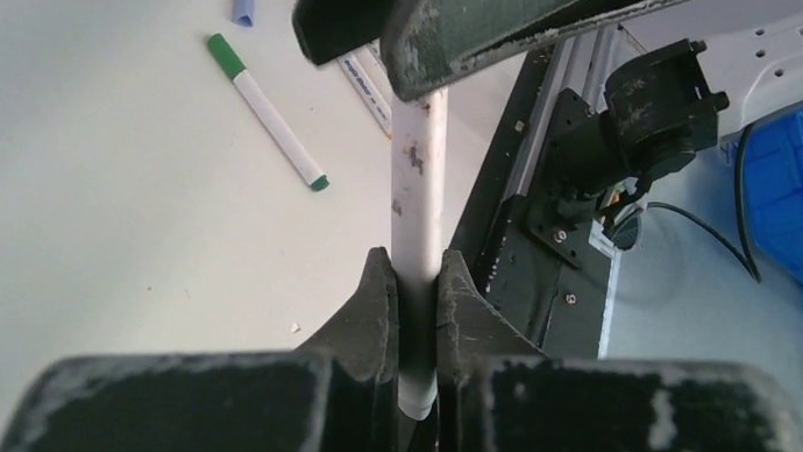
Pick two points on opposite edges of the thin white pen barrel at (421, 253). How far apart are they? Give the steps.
Physical size ≈ 1.2 cm
Endpoints: (390, 253), (441, 254)
Size in pixels = √((441 − 390)² + (254 − 253)²) = 51 px
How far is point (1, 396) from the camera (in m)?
0.21
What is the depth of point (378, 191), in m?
0.36
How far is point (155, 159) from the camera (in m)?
0.28
